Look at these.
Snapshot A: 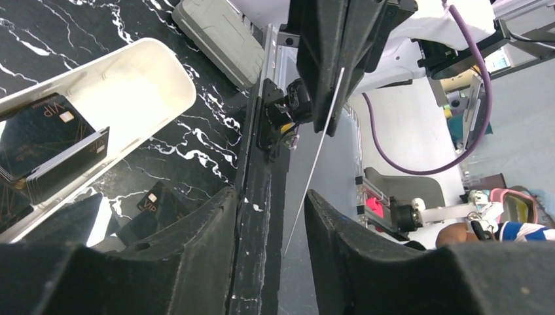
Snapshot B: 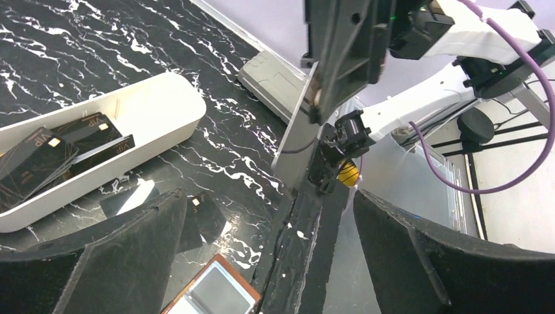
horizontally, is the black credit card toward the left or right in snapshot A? Left
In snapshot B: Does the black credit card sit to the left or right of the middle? Left
